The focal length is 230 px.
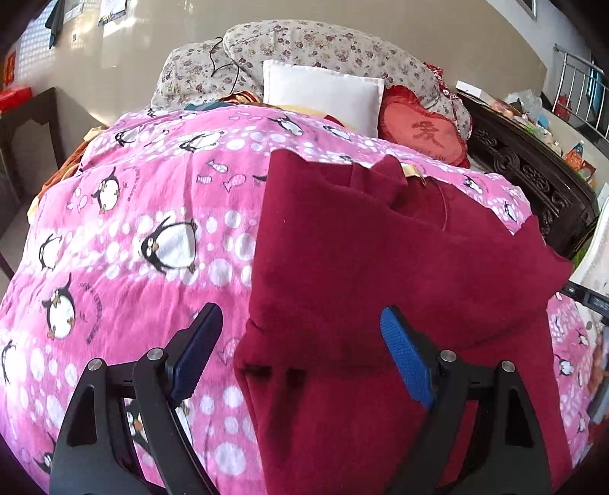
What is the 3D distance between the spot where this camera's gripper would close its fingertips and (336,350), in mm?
38

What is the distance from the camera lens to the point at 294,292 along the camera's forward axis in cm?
14.4

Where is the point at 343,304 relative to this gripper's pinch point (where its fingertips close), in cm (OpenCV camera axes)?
(2.8, 0.1, 1.9)

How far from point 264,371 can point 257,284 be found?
5.6 cm

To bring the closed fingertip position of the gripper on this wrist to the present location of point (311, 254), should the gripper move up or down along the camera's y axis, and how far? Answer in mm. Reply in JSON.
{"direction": "up", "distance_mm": 31}

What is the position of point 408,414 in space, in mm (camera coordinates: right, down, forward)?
(76, 117, 122)

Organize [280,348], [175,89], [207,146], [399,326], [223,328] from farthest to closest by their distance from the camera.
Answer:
[175,89]
[207,146]
[223,328]
[280,348]
[399,326]

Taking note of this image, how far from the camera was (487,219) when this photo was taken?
25.3cm

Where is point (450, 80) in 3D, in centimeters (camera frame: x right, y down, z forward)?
(91.0, -102.8, 93.3)

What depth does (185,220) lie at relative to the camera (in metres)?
0.174

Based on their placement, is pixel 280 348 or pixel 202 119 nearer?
pixel 280 348

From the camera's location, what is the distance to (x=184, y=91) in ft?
1.973

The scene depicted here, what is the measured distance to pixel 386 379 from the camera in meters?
0.140

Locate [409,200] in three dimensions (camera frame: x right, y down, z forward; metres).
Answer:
(0.116, -0.052, 0.229)

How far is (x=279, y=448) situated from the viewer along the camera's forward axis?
10.2 centimetres

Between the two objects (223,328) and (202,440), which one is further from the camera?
(223,328)

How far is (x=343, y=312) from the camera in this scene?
5.81 inches

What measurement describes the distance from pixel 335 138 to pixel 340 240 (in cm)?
24.6

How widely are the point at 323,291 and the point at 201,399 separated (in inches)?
4.26

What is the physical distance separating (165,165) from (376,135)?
0.699 meters

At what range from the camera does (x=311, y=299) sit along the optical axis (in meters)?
0.145

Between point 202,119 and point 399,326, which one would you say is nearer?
point 399,326

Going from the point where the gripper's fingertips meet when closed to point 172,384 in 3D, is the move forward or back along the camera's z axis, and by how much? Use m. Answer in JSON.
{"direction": "back", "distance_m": 0.071}

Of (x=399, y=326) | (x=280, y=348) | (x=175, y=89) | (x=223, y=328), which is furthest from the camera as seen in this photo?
(x=175, y=89)

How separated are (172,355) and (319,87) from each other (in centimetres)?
76.0

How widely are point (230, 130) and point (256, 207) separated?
128 mm

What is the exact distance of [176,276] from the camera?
0.524 ft
